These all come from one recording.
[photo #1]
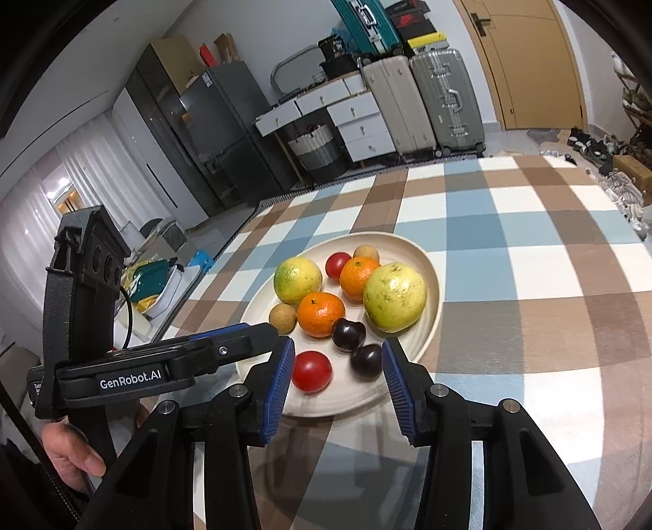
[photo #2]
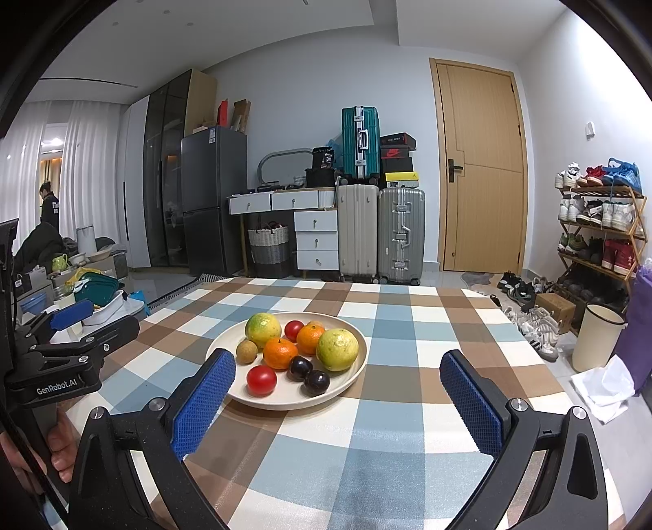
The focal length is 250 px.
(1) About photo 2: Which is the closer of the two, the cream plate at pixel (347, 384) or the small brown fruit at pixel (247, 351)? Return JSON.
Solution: {"value": "cream plate"}
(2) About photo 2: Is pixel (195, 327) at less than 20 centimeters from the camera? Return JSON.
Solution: {"value": false}
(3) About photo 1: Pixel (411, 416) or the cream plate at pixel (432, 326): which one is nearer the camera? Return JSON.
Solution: {"value": "pixel (411, 416)"}
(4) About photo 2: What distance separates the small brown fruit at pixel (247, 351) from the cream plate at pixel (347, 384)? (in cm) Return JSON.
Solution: {"value_cm": 13.4}
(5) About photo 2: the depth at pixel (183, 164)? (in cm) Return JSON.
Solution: {"value_cm": 205.7}
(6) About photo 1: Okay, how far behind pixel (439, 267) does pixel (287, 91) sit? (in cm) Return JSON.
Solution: {"value_cm": 164.1}
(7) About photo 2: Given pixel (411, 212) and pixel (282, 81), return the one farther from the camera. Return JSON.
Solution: {"value": "pixel (282, 81)"}
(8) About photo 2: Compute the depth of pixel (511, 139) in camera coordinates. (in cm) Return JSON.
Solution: {"value_cm": 183.8}
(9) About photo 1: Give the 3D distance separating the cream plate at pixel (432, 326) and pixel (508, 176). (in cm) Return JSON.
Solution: {"value_cm": 29.5}
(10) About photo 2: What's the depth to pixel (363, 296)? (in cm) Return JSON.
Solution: {"value_cm": 52.2}
